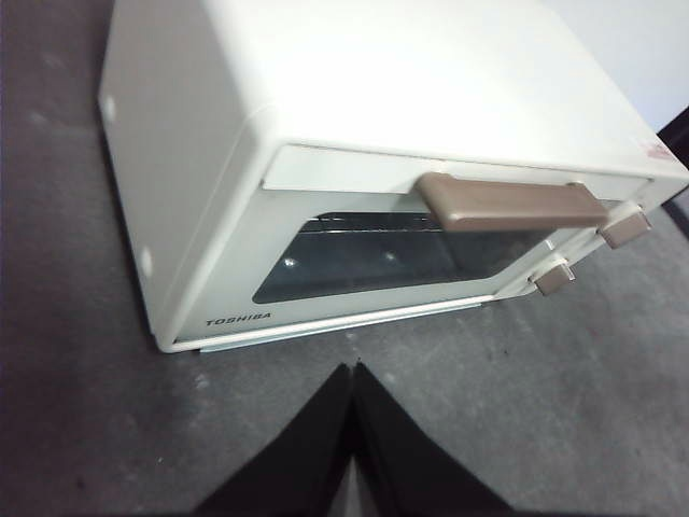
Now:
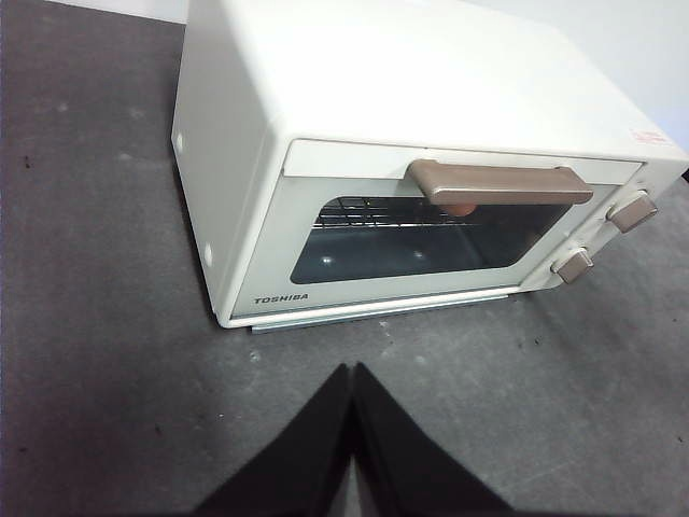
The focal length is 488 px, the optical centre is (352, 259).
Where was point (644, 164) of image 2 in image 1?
[650, 180]
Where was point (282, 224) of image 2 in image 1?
[251, 243]
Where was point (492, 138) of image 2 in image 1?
[513, 149]
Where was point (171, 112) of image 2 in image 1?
[101, 65]
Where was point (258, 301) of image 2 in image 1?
[211, 322]
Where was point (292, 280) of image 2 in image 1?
[254, 300]
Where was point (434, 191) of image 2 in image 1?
[450, 216]
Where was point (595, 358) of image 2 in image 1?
[561, 368]
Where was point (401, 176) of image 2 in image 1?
[405, 190]
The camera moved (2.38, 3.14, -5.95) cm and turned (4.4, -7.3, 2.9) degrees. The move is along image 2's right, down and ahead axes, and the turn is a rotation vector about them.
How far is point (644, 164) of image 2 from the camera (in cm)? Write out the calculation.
Match in image 1: (650, 180)
Lens distortion: small
With the camera's turn undone = (650, 180) rotated by (-4.4, 7.3, -2.9) degrees = (735, 195)
Parallax in x = 735 - 644 = 91 px
Pixels from centre = 735 - 352 = 383 px
Depth = (focal length · move right - pixels from centre · move ahead) / parallax = (488 · 2.38 - 383 · (-5.95)) / 91 = (1161.44 - (-2278.85)) / 91 = 3440.29 / 91 = 37.8 cm
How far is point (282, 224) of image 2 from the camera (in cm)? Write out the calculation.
Match in image 1: (251, 243)
Lens distortion: small
With the camera's turn undone = (251, 243) rotated by (-4.4, 7.3, -2.9) degrees = (315, 284)
Parallax in y = 284 - 224 = 60 px
Pixels from centre = 284 - 259 = 25 px
Depth = (focal length · move down - pixels from centre · move ahead) / parallax = (488 · 3.14 - 25 · (-5.95)) / 60 = (1532.32 - (-148.75)) / 60 = 1681.07 / 60 = 28.0 cm
